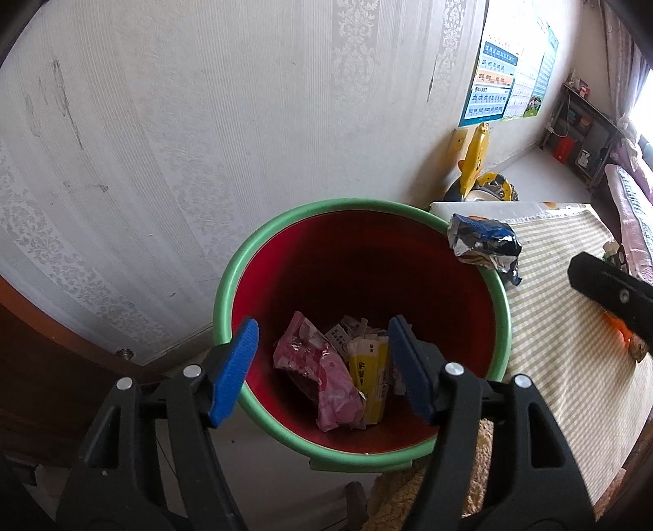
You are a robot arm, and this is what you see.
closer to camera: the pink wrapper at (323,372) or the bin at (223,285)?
bin
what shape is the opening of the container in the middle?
it's round.
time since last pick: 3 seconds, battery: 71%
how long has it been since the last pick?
3 seconds
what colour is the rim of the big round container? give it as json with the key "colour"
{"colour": "green"}
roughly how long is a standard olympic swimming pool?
it's 50 metres long.
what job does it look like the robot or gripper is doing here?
it looks like it's putting rubbish such as empty wrappers into a bin.
